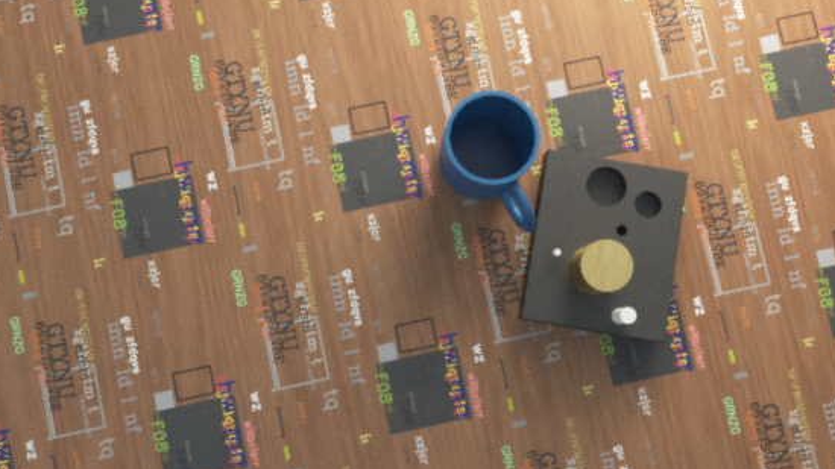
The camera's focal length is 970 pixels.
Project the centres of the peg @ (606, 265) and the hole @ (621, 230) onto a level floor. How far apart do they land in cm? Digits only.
4.2

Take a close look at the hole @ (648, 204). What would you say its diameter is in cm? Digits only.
2.3

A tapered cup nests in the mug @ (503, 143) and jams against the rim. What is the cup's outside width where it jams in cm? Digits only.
6.8

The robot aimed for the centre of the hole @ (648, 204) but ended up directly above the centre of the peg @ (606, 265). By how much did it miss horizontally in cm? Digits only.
7.4

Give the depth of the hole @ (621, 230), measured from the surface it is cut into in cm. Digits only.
1.5

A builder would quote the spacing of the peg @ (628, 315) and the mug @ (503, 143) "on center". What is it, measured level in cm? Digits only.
17.9

